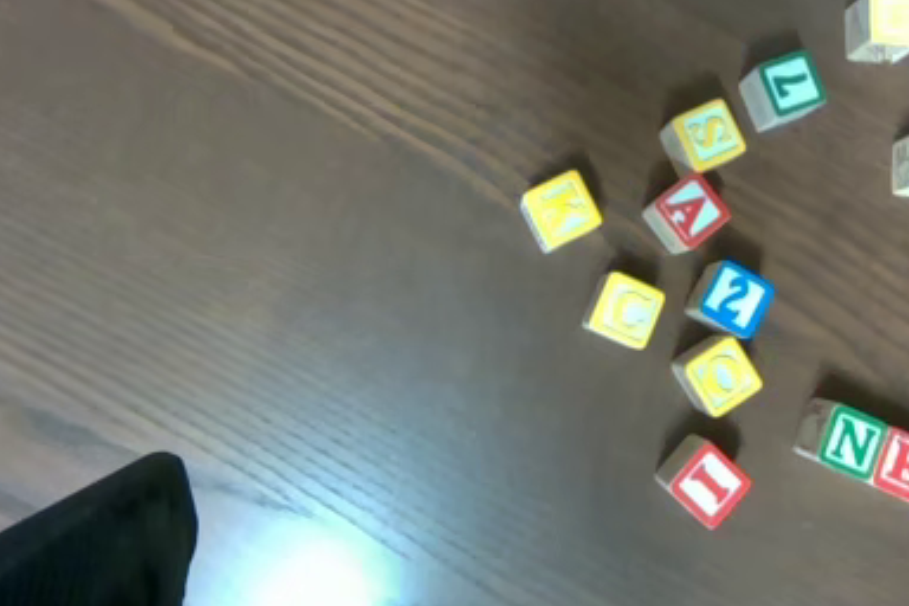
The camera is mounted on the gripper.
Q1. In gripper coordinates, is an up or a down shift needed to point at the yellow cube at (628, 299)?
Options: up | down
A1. down

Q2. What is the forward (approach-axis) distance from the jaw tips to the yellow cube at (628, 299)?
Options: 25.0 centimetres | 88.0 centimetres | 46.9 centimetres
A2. 25.0 centimetres

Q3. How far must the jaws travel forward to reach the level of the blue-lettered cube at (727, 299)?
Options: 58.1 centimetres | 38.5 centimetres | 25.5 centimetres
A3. 25.5 centimetres

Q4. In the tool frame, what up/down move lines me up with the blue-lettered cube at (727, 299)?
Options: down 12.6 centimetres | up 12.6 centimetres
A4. down 12.6 centimetres

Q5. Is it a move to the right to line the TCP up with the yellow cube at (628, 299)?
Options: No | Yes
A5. Yes

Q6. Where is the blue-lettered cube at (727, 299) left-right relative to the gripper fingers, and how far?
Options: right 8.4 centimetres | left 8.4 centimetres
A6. right 8.4 centimetres

